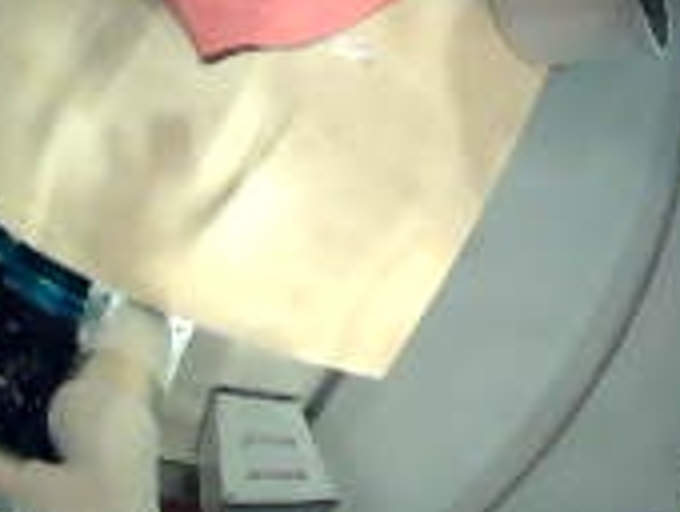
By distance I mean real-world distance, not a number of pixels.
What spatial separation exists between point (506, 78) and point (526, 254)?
1.818 feet

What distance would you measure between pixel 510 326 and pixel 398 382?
1.400 ft

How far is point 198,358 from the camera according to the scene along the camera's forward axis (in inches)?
42.95

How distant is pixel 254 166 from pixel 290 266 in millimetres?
118

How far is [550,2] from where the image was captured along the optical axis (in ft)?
0.749

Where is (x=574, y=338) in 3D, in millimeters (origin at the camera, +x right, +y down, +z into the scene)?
(549, 208, 583)

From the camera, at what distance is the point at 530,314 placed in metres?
0.696

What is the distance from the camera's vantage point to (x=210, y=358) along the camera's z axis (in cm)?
110.7

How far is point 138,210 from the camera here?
0.872 ft

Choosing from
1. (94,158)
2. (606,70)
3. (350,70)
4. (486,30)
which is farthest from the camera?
(606,70)

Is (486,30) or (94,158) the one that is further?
(486,30)

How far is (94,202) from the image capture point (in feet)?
0.809

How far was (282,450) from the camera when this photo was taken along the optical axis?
981 millimetres

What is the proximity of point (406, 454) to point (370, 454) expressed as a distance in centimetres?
16.4

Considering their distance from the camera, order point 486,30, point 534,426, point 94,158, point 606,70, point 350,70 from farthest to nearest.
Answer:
point 606,70, point 534,426, point 486,30, point 350,70, point 94,158

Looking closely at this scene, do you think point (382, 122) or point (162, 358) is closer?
point (162, 358)

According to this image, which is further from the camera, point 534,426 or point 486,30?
point 534,426

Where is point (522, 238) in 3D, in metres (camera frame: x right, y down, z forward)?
(0.528, -0.044, 0.782)

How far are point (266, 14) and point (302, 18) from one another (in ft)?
0.125

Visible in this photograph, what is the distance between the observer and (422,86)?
0.319 m

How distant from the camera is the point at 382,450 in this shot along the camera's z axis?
913 mm

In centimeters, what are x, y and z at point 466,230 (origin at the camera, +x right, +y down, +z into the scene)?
(18.4, -3.6, 41.4)

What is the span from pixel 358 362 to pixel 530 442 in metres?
0.538
